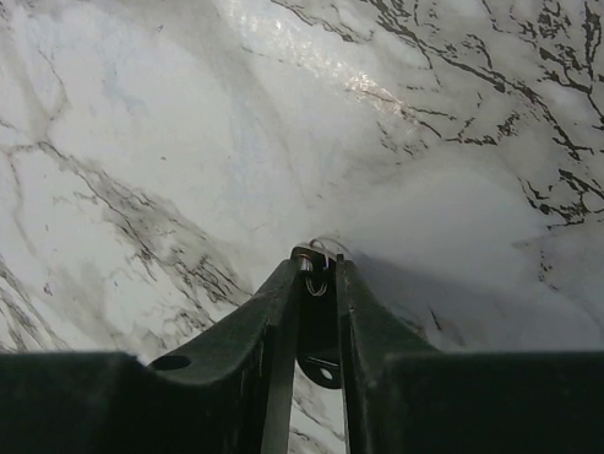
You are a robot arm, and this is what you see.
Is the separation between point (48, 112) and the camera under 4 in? No.
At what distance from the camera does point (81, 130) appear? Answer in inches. About 7.9 in.
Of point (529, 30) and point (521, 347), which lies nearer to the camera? Point (529, 30).
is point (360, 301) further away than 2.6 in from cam Yes.
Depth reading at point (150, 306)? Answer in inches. About 8.7 in.
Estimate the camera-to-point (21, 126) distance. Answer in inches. About 8.8 in.
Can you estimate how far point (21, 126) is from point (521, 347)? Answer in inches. About 8.8 in.
